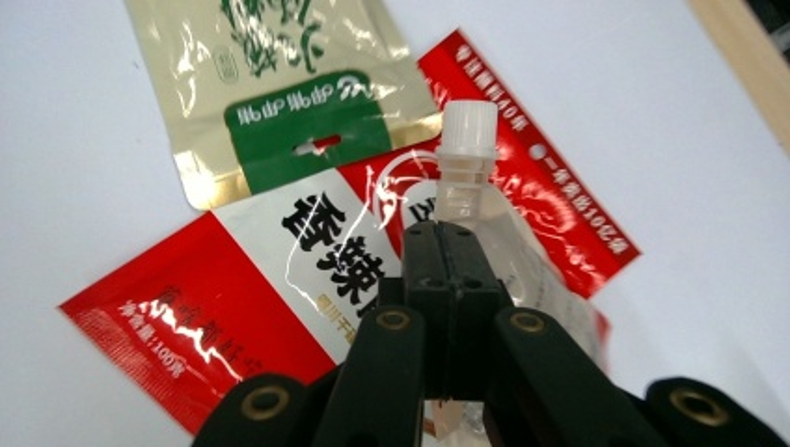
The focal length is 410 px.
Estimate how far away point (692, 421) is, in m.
0.052
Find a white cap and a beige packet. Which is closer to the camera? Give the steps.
White cap: pixel (470, 116), depth: about 15.3 cm
Beige packet: pixel (286, 77), depth: about 20.5 cm
Comparison: 15.3 < 20.5
Answer: white cap
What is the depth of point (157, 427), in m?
0.169
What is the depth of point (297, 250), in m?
0.182
